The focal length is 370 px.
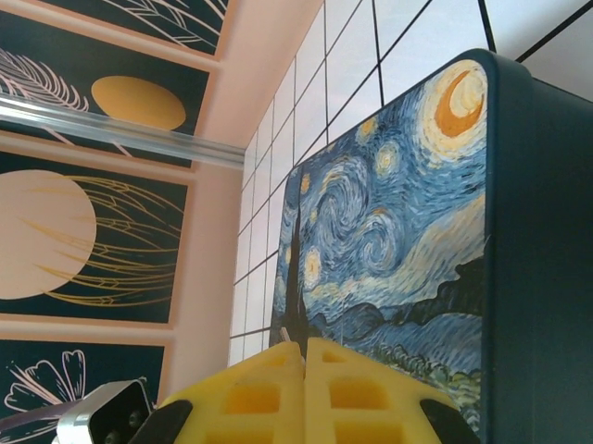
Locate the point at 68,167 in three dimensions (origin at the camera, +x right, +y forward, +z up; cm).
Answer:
(-46.9, 74.6, 11.9)

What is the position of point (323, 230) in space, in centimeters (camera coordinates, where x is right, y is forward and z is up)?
(1.4, 18.9, -0.3)

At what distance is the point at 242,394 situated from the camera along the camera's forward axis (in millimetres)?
71

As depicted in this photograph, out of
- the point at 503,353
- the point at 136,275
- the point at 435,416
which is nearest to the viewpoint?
the point at 435,416

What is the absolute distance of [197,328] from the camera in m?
0.733

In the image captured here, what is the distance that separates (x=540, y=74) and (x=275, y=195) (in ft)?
1.326

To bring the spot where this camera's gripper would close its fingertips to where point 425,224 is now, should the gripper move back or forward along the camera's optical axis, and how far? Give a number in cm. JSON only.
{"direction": "forward", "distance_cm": 2.4}

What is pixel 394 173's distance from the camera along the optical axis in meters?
0.137

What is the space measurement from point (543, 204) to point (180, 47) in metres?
0.632

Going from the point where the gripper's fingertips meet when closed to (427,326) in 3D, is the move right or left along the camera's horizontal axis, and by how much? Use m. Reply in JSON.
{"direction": "right", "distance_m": 0.037}

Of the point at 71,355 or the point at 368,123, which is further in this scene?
the point at 71,355

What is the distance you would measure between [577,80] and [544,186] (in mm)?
88

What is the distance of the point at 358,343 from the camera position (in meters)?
0.144

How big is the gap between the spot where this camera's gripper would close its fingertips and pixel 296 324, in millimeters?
112

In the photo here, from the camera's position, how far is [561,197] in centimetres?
10.4

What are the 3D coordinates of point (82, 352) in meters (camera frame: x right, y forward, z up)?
(-0.386, 0.653, -0.229)

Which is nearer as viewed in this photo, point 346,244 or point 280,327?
point 346,244

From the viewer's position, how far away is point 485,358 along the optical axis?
0.089 meters

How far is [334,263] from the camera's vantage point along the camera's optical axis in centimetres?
17.1

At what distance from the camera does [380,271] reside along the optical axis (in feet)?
0.449

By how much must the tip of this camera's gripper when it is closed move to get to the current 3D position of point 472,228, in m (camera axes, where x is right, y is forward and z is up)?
(0.046, 0.006, 0.034)

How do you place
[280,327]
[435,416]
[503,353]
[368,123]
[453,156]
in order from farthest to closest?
[280,327]
[368,123]
[453,156]
[503,353]
[435,416]

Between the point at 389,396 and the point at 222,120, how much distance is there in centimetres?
77.6

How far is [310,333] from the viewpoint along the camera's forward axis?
18.5cm

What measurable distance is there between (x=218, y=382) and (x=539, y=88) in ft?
0.383

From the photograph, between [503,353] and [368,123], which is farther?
[368,123]
